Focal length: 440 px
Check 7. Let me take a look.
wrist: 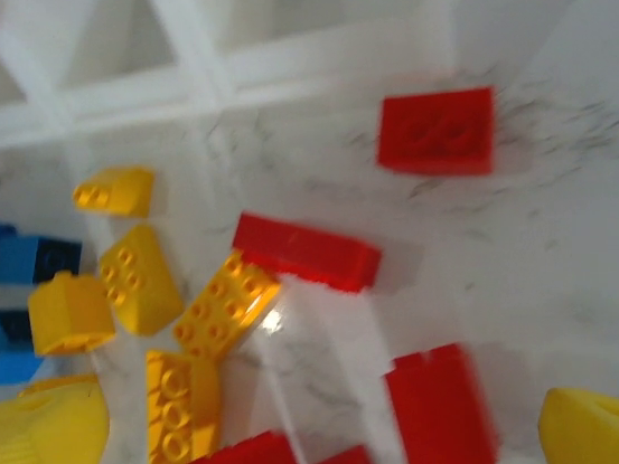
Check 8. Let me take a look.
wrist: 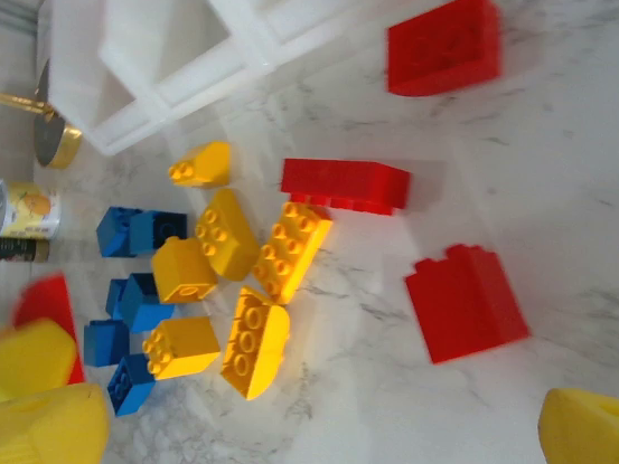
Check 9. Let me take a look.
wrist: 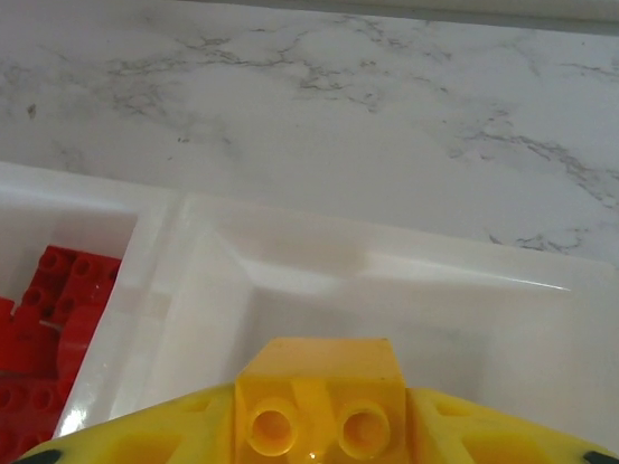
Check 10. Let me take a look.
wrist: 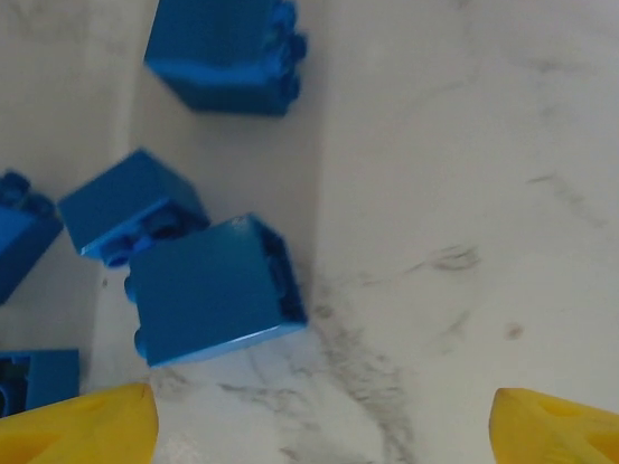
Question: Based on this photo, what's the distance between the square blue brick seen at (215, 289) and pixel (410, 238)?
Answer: 2.5 in

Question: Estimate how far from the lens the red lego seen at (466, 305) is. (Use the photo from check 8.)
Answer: 6.6 in

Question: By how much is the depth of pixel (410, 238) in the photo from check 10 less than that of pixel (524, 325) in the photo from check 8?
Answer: 1.5 in

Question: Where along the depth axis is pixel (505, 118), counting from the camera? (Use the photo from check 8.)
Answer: 7.6 in

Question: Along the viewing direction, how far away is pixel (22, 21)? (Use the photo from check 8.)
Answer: 30.2 in

